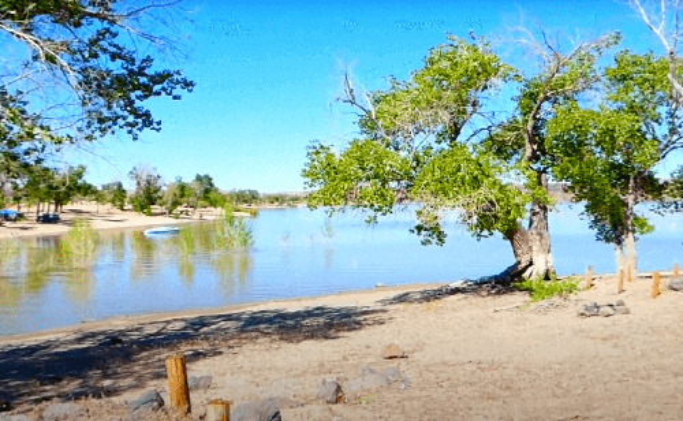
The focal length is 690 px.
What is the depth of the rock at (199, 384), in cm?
958.6
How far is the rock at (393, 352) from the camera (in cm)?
1147.7
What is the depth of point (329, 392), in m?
8.203
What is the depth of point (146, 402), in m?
7.625
